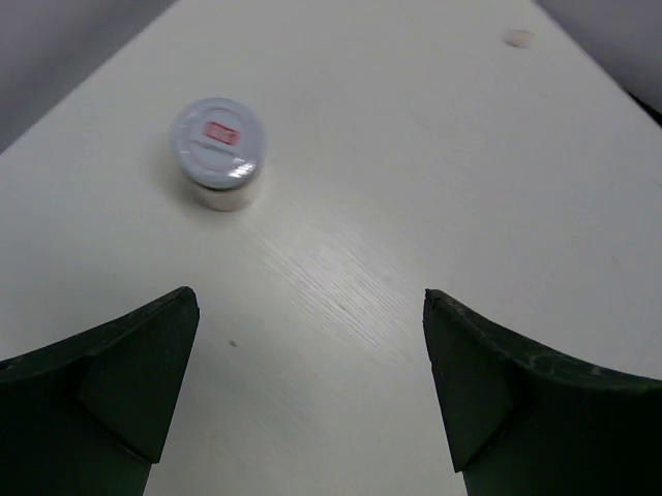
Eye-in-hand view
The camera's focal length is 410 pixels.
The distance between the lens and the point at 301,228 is 374 mm.
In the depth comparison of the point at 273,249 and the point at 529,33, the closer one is the point at 273,249.
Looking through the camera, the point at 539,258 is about 416 mm away.
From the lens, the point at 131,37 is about 370 mm away.
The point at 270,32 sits 390 mm from the camera.
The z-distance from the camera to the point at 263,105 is 380 mm.
